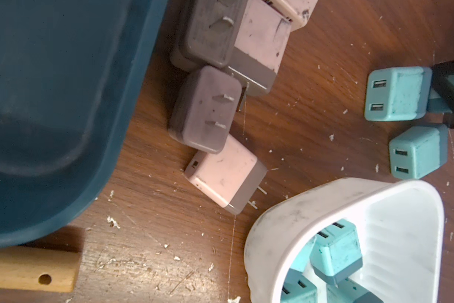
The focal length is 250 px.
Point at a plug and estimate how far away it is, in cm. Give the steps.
Location: (336, 256)
Edges: (313, 268), (357, 237)
Span in the image = sqrt((357 - 313)^2 + (268 - 237)^2) = 54 px
Actual span ≈ 4.7 cm
Distance from the camera = focal length * actual span / span in the image = 250 * 4.7 / 54 = 21.8 cm
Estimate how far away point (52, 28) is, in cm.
14.2
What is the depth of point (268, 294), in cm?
16.4
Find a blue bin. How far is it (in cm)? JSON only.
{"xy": [3, 30], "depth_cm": 13.4}
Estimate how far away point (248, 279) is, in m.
0.215
